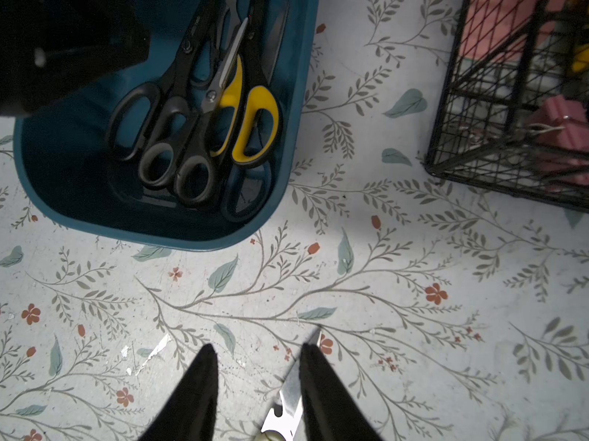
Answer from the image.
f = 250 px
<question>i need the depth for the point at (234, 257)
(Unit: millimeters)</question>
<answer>195 millimeters</answer>
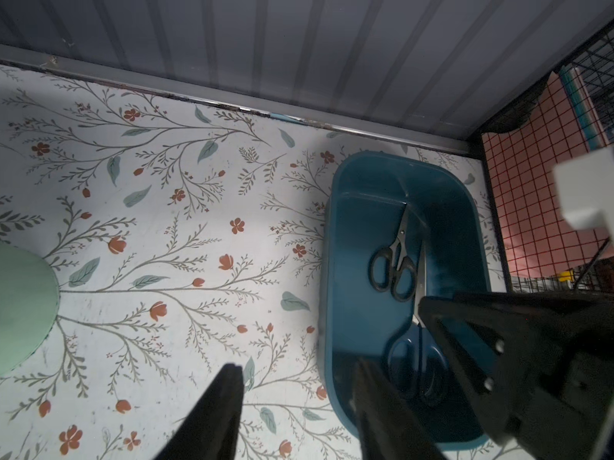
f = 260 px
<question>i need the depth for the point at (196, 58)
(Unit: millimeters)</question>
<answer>312 millimeters</answer>
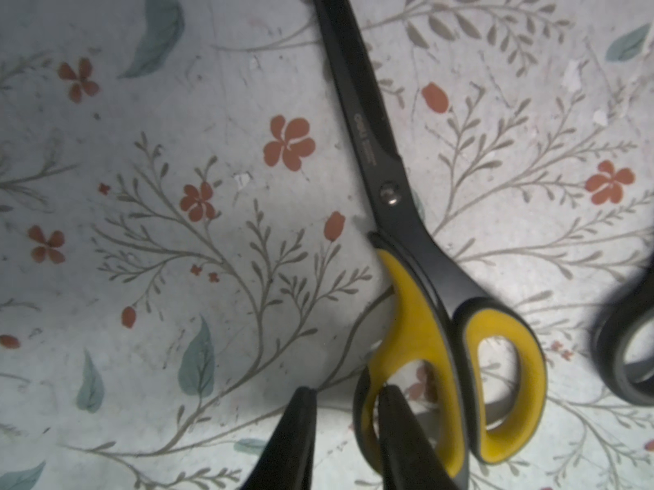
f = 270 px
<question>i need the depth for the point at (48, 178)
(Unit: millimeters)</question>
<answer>98 millimeters</answer>
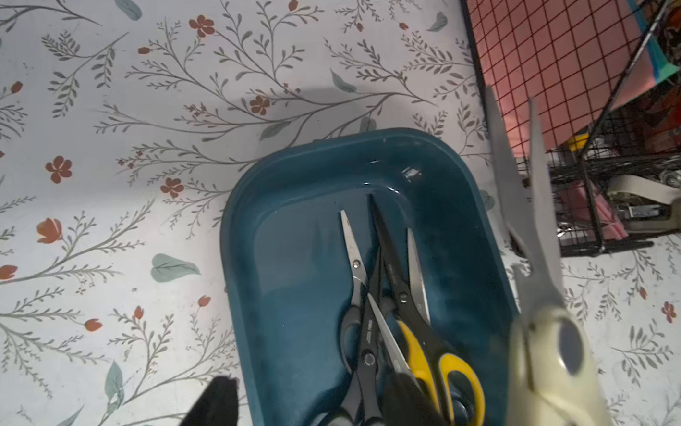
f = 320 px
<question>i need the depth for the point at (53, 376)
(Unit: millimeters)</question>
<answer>181 millimeters</answer>
